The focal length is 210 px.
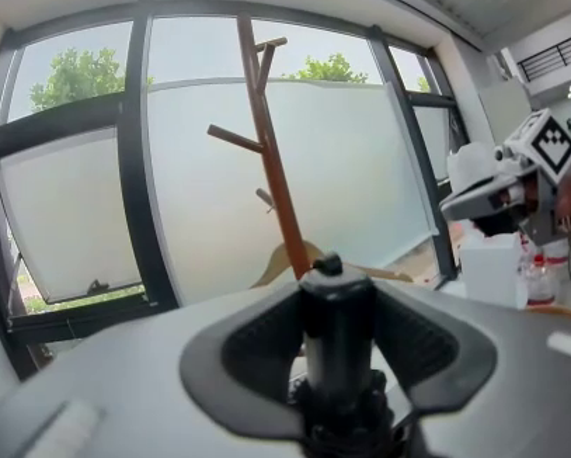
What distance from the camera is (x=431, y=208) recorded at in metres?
1.33

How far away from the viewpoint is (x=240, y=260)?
99.7 centimetres

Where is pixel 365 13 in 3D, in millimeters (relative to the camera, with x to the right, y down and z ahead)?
(515, -1545, 960)

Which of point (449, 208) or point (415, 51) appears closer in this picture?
point (449, 208)

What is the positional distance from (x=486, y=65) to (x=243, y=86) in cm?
317.6

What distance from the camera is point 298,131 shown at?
1.04m

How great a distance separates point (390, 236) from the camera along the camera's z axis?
126.7cm

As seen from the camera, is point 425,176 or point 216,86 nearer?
point 216,86

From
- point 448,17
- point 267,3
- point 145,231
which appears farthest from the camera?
point 448,17

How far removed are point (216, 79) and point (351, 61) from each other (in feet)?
3.15

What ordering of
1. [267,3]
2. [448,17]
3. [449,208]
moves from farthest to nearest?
1. [448,17]
2. [267,3]
3. [449,208]

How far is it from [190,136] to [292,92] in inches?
23.44

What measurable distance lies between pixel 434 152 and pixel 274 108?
137.7 centimetres

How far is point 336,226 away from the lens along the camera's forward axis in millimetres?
1139

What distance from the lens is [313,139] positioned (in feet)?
3.51

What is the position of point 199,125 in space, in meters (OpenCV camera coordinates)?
(-0.415, -0.457, 0.901)

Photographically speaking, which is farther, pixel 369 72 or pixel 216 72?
pixel 369 72

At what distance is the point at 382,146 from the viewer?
1223 millimetres

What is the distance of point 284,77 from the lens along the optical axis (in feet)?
3.29

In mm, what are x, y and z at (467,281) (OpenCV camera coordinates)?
(948, 338, 899)

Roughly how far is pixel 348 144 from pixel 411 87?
1.01 m

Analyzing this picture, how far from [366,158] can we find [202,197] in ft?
3.12

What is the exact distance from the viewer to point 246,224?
1.00 metres
